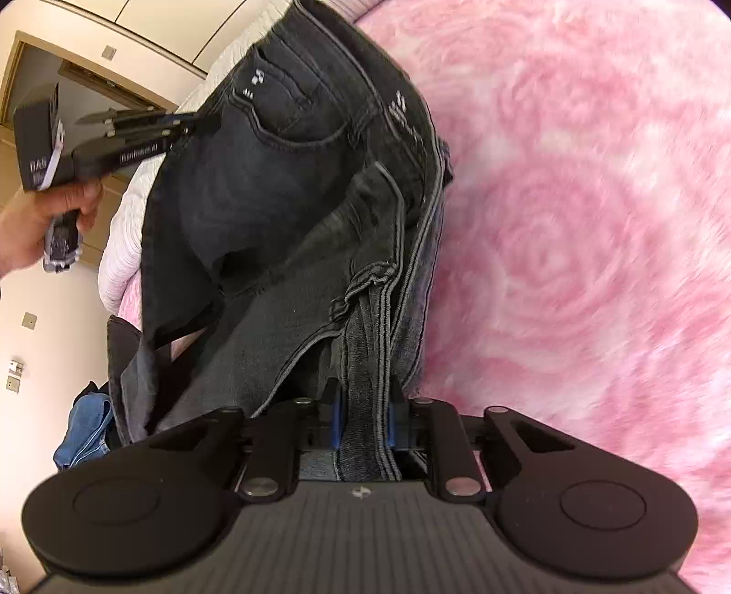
Query: whether the surface at <94, 356> is farther from the viewer than the surface at <525, 57>
Return a boolean.
Result: true
Query: Which has the lower depth value, the surface at <478, 396> or the surface at <463, 468>?
Result: surface at <463, 468>
Query: Depth of the surface at <497, 422> from the viewer? (in cm) Number only.
Result: 8.1
Query: 30 cm — is the surface at <536, 278> closer than that to the camera? Return a boolean.
Result: true
Query: Compute the norm of the vector from the surface at <94, 356> to the surface at <536, 278>. (in cm) Number only.
Result: 226.2
